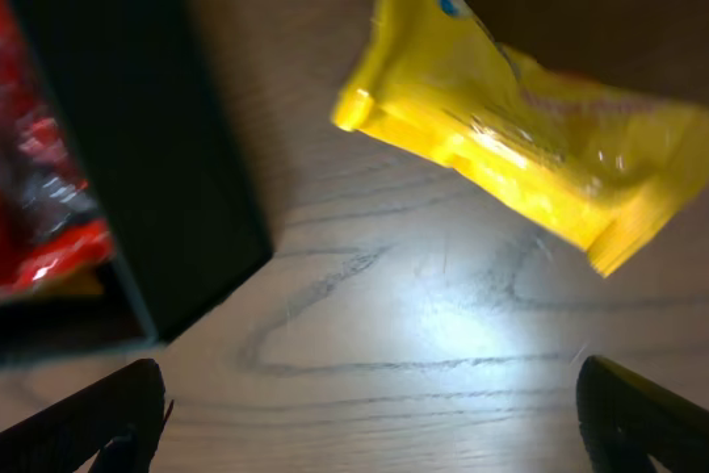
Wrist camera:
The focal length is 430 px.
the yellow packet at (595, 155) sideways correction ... right: 7 centimeters
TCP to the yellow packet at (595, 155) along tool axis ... 5 centimeters
